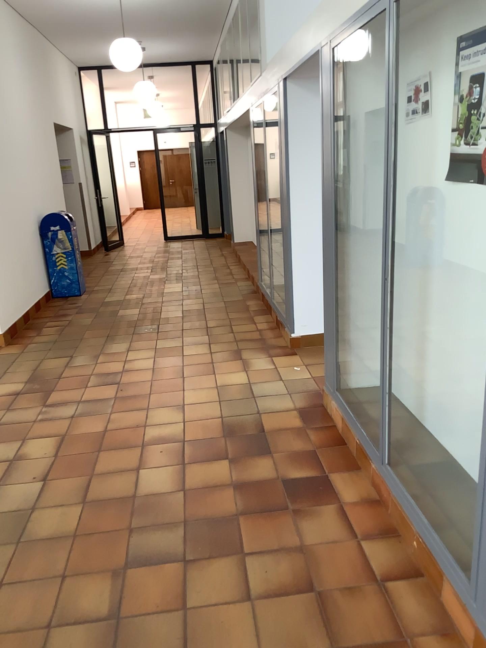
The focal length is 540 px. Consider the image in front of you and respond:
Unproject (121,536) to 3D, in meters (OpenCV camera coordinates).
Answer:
(-0.54, 0.98, 2.41)

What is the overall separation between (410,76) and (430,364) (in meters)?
1.47

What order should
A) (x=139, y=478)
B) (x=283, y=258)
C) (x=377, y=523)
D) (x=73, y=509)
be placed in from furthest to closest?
(x=283, y=258) > (x=139, y=478) > (x=73, y=509) > (x=377, y=523)

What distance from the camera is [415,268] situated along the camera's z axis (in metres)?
2.98

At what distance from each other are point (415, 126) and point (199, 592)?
2.38m

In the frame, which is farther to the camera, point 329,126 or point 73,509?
point 329,126

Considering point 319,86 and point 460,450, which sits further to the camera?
point 319,86

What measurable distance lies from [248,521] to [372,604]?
26.4 inches

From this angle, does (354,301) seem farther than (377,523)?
Yes

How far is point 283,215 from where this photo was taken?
175 inches

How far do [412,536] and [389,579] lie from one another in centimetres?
21

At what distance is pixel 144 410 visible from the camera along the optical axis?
3.64m

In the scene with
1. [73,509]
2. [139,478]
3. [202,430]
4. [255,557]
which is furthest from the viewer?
[202,430]

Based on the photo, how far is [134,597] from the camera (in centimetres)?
207

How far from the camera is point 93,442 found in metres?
3.24

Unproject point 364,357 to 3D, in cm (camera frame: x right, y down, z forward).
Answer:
(79, 26, 348)

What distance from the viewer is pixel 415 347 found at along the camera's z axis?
119 inches

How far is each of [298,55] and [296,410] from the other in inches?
88.6

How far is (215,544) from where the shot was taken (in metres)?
2.32

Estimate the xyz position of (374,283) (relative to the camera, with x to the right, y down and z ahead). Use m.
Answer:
(0.82, -0.21, 3.32)

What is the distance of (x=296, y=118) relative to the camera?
13.7 feet

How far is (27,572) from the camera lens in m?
2.22

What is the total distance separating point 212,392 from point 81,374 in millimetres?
1168
